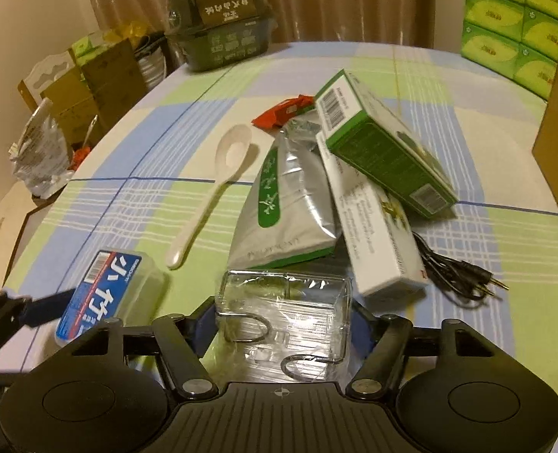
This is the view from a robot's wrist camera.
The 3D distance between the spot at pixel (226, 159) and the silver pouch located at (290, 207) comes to 12.5 cm.
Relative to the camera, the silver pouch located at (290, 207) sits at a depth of 17.7 cm.
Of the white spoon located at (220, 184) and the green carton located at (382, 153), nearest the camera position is the green carton.
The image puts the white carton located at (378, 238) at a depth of 14.4 cm.
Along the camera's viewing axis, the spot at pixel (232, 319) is 12.9 cm out.
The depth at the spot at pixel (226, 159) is 27.3 cm.
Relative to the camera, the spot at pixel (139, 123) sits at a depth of 38.1 cm.
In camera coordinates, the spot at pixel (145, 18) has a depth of 115.3 cm.
